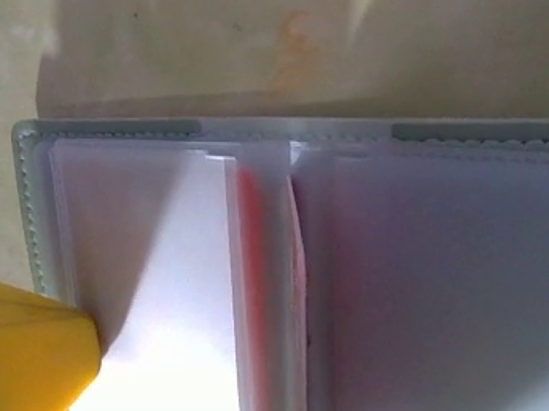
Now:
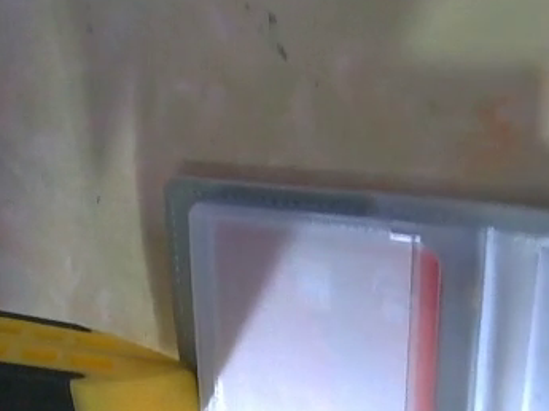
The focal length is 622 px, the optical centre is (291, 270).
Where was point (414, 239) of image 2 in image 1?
[228, 158]
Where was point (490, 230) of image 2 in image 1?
[295, 142]
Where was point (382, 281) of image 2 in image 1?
[203, 205]
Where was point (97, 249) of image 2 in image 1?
out of view
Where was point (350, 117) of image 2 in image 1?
[168, 46]
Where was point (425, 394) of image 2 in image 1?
[253, 315]
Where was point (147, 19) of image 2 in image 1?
out of view
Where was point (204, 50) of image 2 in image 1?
out of view
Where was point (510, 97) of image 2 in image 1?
[302, 10]
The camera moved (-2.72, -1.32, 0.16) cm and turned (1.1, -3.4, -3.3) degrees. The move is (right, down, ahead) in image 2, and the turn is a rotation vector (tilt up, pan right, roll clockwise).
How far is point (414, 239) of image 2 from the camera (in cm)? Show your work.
Match in image 1: (228, 158)
Lens distortion: small
With the camera's turn undone = (228, 158) rotated by (-1.1, 3.4, 3.3) degrees = (271, 168)
Shift in x = 271 - 414 = -143 px
Pixels from centre = 271 - 291 = -20 px
Depth = (focal length × move right - pixels from centre × move ahead) / shift = (622 × (-2.72) - (-20) × 0.16) / (-143) = (-1691.84 - (-3.2)) / (-143) = -1688.64 / (-143) = 11.8 cm
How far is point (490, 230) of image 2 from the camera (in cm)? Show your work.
Match in image 1: (295, 142)
Lens distortion: small
With the camera's turn undone = (295, 142) rotated by (-1.1, 3.4, 3.3) degrees = (339, 156)
Shift in x = 339 - 490 = -151 px
Pixels from centre = 339 - 291 = 48 px
Depth = (focal length × move right - pixels from centre × move ahead) / shift = (622 × (-2.72) - 48 × 0.16) / (-151) = (-1691.84 - 7.68) / (-151) = -1699.52 / (-151) = 11.3 cm
